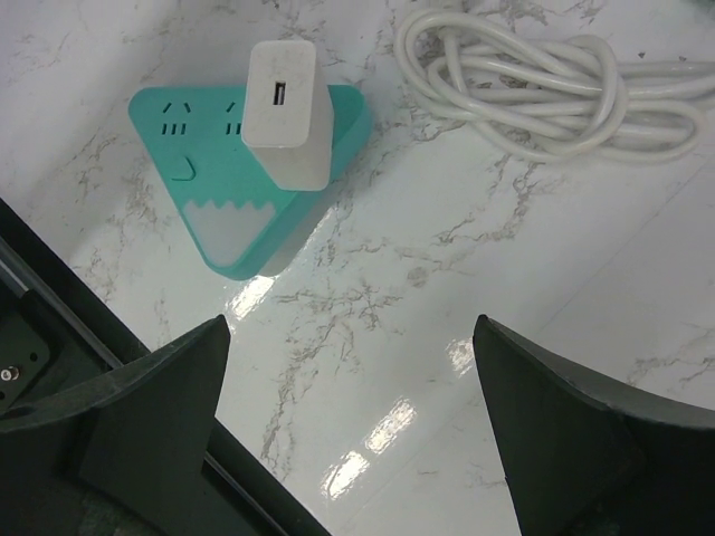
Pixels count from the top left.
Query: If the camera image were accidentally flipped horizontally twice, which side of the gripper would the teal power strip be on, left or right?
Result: left
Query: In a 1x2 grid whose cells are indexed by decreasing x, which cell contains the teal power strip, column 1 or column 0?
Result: column 1
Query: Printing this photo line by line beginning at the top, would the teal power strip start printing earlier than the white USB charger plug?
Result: no
